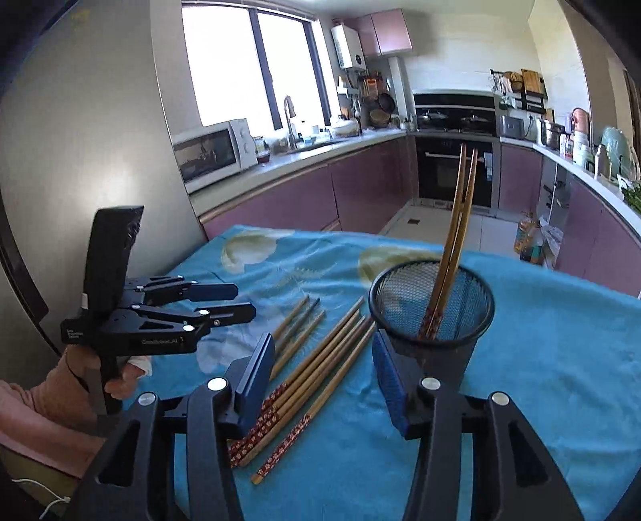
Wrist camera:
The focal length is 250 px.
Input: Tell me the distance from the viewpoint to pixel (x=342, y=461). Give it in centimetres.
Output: approx. 15.3 cm
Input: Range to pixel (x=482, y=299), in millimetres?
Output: approx. 148 mm
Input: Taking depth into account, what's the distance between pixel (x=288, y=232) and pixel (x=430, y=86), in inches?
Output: approx. 107.7 in
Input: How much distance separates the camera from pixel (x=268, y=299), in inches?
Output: approx. 13.3 in
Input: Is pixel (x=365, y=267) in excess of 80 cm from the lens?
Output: no
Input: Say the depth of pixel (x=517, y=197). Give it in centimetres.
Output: approx. 164.8 cm
